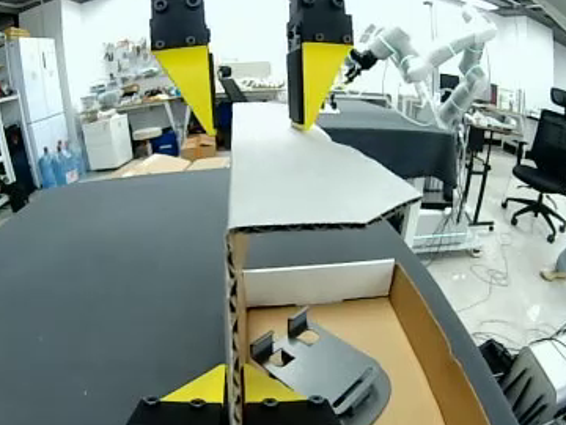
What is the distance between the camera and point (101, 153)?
approx. 3495 mm
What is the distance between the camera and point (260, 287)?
approx. 278 mm
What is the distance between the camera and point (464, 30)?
approx. 1077 mm
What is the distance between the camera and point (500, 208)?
approx. 2573 mm
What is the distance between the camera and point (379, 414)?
approx. 180 mm
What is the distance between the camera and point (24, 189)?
approx. 2912 mm
